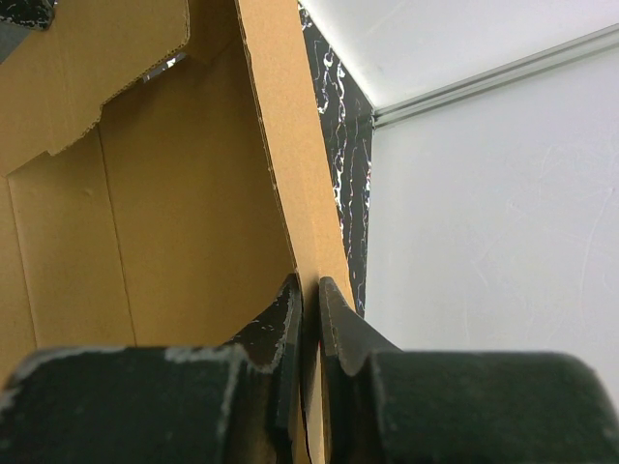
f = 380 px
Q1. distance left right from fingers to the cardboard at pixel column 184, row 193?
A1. left 2.5 inches

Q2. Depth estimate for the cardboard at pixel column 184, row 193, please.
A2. 7.5 inches

